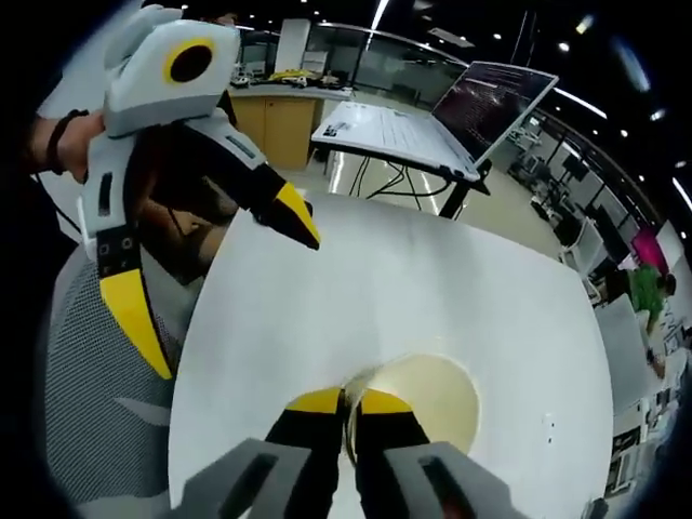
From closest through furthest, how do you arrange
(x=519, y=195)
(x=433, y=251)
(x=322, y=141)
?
1. (x=322, y=141)
2. (x=433, y=251)
3. (x=519, y=195)

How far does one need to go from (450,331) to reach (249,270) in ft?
1.005

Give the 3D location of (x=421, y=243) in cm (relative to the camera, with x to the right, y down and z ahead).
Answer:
(13.6, -5.5, 40.4)

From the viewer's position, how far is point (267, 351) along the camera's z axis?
0.240 meters

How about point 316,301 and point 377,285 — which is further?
point 377,285

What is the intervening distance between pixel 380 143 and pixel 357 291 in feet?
0.736

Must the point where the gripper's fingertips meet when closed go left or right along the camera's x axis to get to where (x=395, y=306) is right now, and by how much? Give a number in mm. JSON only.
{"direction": "right", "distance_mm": 55}

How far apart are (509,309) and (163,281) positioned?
57.5cm

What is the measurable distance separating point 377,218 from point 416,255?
0.335ft

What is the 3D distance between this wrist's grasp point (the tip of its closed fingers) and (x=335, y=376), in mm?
132

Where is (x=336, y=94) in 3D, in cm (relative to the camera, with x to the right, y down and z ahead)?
(-7.3, -116.5, 113.2)

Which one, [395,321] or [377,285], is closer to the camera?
[395,321]

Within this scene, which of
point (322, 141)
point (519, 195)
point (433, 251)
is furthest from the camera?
point (519, 195)

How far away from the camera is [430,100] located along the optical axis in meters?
3.765

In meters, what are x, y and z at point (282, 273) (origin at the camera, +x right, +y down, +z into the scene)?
(-0.091, 0.000, 0.306)

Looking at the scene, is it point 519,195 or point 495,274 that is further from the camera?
point 519,195

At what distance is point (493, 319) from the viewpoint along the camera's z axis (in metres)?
0.340

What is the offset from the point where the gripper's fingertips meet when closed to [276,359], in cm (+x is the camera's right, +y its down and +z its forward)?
(-9.4, 4.4, 10.9)

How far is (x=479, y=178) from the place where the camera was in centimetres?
30.1

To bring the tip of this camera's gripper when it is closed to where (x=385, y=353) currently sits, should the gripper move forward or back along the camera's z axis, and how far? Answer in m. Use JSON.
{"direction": "forward", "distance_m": 0.142}

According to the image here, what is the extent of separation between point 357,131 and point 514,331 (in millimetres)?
457

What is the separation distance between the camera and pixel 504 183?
118.75 inches

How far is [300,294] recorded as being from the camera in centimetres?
29.3

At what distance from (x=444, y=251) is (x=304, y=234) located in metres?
0.335

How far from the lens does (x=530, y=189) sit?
3.401 meters

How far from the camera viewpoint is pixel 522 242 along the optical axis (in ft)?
6.401

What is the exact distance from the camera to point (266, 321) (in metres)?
0.261
